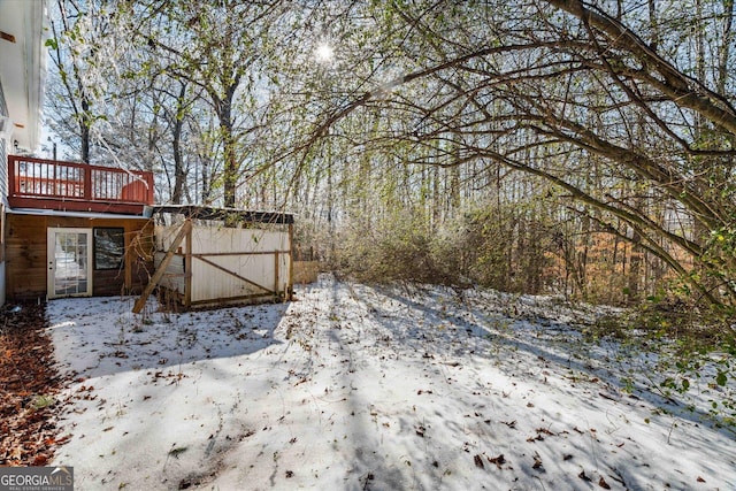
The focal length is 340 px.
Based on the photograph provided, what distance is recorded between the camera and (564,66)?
11.0 feet

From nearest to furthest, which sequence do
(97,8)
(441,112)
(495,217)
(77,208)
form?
1. (97,8)
2. (441,112)
3. (495,217)
4. (77,208)

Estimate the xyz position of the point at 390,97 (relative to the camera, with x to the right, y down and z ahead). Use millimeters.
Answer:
(229, -1517, 3484)

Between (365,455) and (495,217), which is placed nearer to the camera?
(365,455)

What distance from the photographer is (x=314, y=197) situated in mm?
3934

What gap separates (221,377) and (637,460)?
13.7 feet

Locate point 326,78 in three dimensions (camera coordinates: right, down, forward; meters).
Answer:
(-0.40, -1.59, 3.24)

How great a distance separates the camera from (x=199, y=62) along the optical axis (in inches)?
106

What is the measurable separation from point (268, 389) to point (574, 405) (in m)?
3.31

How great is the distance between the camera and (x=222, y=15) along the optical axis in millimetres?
2686

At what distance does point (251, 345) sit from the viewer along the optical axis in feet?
17.6

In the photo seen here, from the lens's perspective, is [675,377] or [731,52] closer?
[731,52]

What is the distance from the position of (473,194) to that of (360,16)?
5233 mm

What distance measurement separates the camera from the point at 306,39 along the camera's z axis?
305cm

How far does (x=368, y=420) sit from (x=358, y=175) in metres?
2.63

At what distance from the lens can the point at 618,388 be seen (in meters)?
4.09

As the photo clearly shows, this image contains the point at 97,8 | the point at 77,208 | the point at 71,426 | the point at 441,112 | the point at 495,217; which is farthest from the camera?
the point at 77,208

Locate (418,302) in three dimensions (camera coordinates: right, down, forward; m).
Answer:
(1.29, 1.48, 8.79)

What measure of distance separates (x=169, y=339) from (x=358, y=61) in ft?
16.4

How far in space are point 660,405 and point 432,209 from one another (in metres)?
4.11

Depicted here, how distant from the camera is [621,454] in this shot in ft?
9.02

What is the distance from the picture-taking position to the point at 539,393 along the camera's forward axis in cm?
385

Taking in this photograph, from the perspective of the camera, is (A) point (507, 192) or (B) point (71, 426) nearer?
(B) point (71, 426)
